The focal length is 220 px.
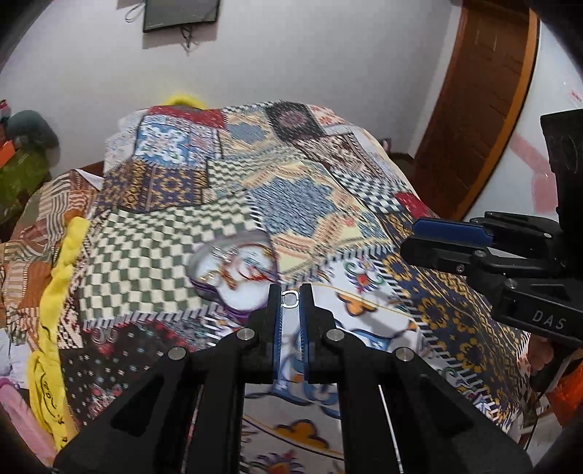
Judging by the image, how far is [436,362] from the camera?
14.9 cm

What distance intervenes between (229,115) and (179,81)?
685 millimetres

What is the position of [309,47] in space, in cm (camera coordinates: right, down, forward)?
(10.3, -113.8, 100.9)

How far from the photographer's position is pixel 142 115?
1.423 ft

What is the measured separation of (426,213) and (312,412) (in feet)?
1.238

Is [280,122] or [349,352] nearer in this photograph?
[349,352]

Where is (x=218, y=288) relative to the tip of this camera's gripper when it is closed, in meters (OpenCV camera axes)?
(-0.074, 0.019, 0.083)

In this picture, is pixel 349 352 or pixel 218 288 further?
pixel 218 288

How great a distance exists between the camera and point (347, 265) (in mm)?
239

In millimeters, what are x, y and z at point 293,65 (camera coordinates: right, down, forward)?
(8, -1032, 1084)

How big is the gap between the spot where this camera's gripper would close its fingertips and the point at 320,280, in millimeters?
101

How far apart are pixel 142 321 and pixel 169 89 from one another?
1.281 m

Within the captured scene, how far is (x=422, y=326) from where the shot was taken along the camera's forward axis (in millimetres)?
183

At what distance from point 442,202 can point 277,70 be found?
164.5cm

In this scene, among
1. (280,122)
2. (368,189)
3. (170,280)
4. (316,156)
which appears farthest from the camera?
(280,122)

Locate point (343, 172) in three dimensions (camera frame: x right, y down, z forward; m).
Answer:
(0.107, -0.130, 0.448)

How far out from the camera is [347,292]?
0.691 ft

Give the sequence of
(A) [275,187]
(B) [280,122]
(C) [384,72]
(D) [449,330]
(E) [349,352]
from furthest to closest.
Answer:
(C) [384,72] > (B) [280,122] > (A) [275,187] > (D) [449,330] > (E) [349,352]

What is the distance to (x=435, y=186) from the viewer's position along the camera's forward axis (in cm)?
168.9

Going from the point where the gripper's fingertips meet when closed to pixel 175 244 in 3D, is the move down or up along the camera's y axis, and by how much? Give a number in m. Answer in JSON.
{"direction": "up", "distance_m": 0.023}

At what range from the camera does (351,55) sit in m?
1.104

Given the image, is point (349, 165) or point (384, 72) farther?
point (384, 72)

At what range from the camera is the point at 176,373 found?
2.13 inches

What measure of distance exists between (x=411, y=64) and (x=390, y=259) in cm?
191.7

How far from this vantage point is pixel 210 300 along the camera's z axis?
22.0 cm

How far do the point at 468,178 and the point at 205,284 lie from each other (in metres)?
1.924

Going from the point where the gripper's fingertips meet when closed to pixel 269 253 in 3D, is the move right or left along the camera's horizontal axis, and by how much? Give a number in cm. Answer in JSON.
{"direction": "left", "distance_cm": 2.4}
